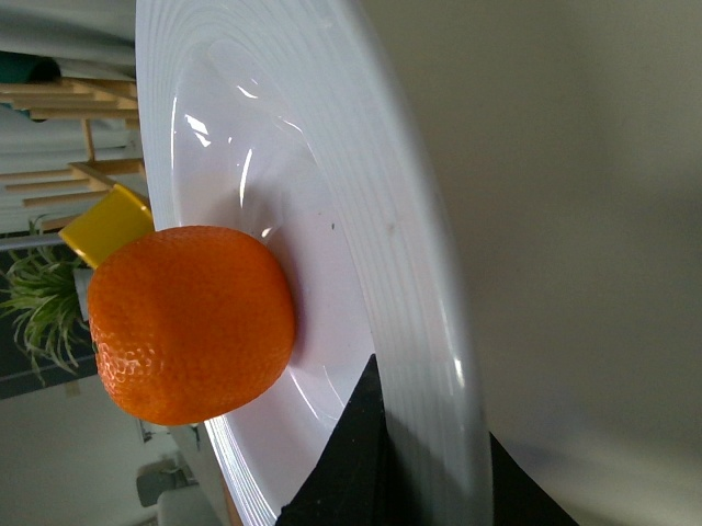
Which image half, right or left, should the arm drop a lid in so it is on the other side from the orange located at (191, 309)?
right

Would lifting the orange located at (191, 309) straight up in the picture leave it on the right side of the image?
no

